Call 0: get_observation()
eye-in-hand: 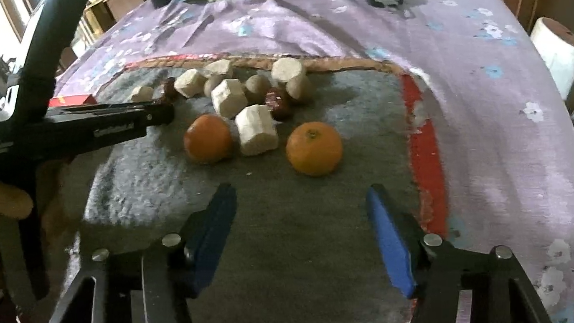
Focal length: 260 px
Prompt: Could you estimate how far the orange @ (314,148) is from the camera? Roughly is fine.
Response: 14 centimeters

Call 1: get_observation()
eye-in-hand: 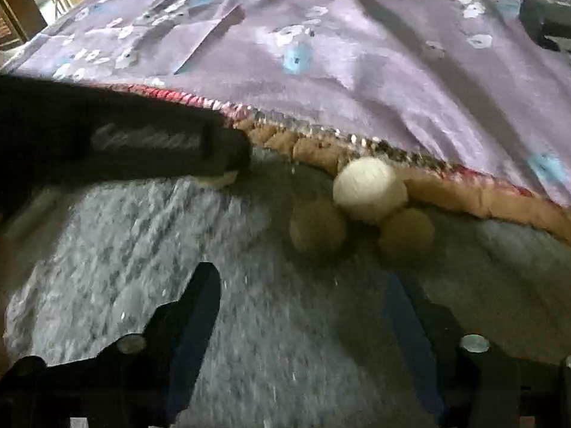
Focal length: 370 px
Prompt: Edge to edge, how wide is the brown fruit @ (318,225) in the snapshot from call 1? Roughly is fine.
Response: 2 centimeters

